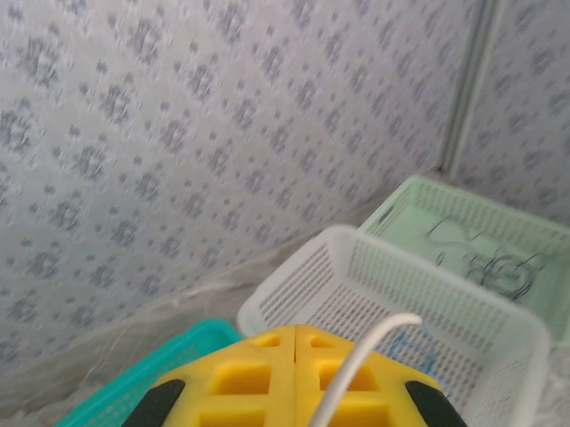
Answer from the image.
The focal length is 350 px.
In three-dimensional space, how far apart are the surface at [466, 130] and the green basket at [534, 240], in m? ~0.330 m.
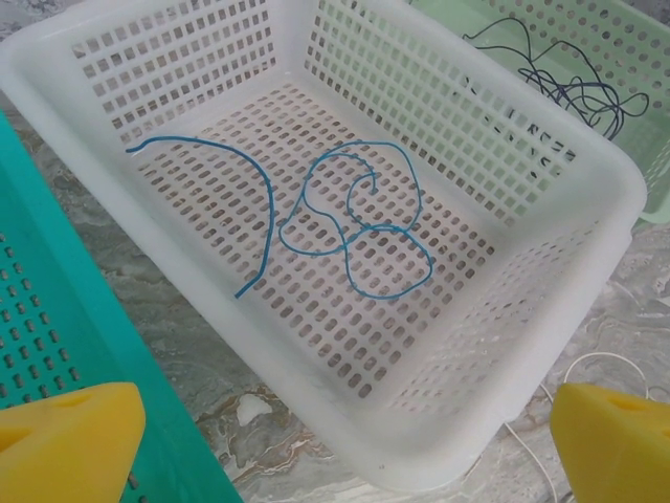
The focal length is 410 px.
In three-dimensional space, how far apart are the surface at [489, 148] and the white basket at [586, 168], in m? ~0.070 m.
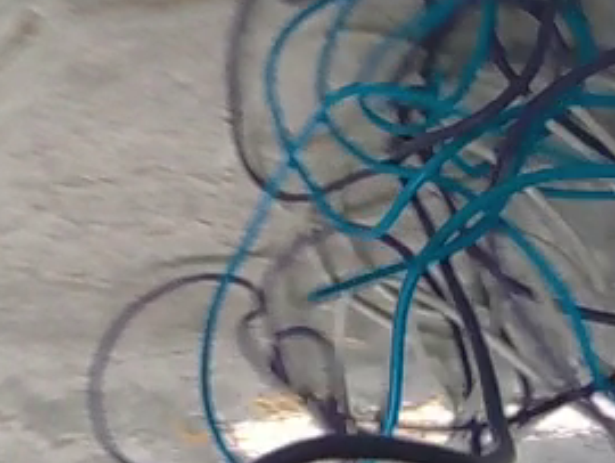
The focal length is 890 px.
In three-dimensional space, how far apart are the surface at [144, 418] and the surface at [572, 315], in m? ~0.115 m.
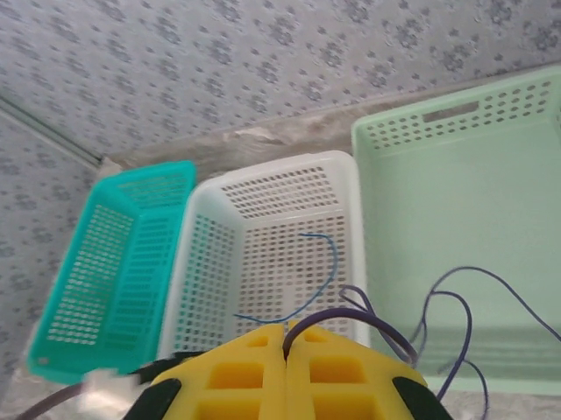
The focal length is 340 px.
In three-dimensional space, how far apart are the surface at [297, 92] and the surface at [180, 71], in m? ~0.216 m.
